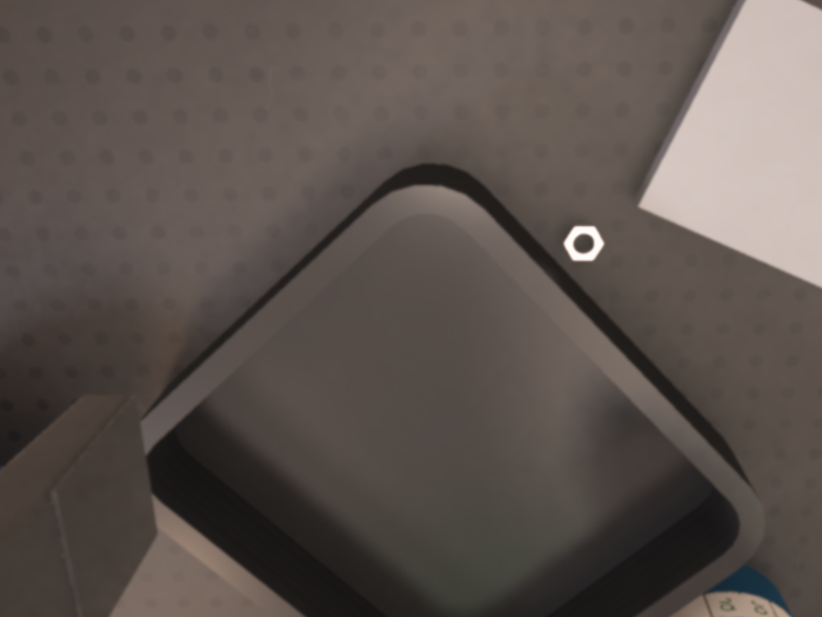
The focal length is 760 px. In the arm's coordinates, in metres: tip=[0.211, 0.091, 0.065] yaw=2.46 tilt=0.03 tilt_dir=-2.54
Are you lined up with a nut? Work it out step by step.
Nut: pixel (585, 251)
Going straight down, the gripper lands at: (514, 207)
Gap right in the picture ≈ 0.021 m
Gap up in the picture ≈ -0.012 m
Picture right, in the arm's axes = (cos(yaw), sin(yaw)) = (cos(2.46), sin(2.46)) = (-0.777, 0.630)
Picture up, in the arm's axes = (-sin(yaw), cos(yaw)) = (-0.630, -0.777)
Move = gap right · picture right + gap up · picture up = 0.021 · (-0.777, 0.630) + (-0.012) · (-0.630, -0.777) = (-0.009, 0.023) m
Target = tip + move = (0.211, 0.091) + (-0.009, 0.023) = (0.202, 0.114) m
Distance to move = √((-0.009)² + 0.023²) = 0.025 m
Lined up (within 0.02 m)? 0.025 ≥ 0.02, so no
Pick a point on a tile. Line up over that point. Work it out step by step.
Tile: pixel (798, 137)
Going straight down, the gripper lands at: (514, 207)
Gap right in the picture ≈ 0.078 m
Gap up in the picture ≈ 0.022 m
Picture right, in the arm's axes = (cos(yaw), sin(yaw)) = (cos(2.46), sin(2.46)) = (-0.777, 0.630)
Picture up, in the arm's axes = (-sin(yaw), cos(yaw)) = (-0.630, -0.777)
Move = gap right · picture right + gap up · picture up = 0.078 · (-0.777, 0.630) + 0.022 · (-0.630, -0.777) = (-0.074, 0.032) m
Target = tip + move = (0.211, 0.091) + (-0.074, 0.032) = (0.137, 0.123) m
Distance to move = √((-0.074)² + 0.032²) = 0.081 m
Already lined up (within 0.02 m)? 0.081 ≥ 0.02, so no
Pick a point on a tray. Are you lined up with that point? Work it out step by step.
Tray: pixel (443, 437)
Going straight down, the gripper lands at: (514, 207)
Gap right in the picture ≈ -0.021 m
Gap up in the picture ≈ -0.075 m
Picture right, in the arm's axes = (cos(yaw), sin(yaw)) = (cos(2.46), sin(2.46)) = (-0.777, 0.630)
Picture up, in the arm's axes = (-sin(yaw), cos(yaw)) = (-0.630, -0.777)
Move = gap right · picture right + gap up · picture up = -0.021 · (-0.777, 0.630) + (-0.075) · (-0.630, -0.777) = (0.064, 0.045) m
Target = tip + move = (0.211, 0.091) + (0.064, 0.045) = (0.275, 0.136) m
Distance to move = √(0.064² + 0.045²) = 0.078 m
Lined up (within 0.02 m)? 0.078 ≥ 0.02, so no
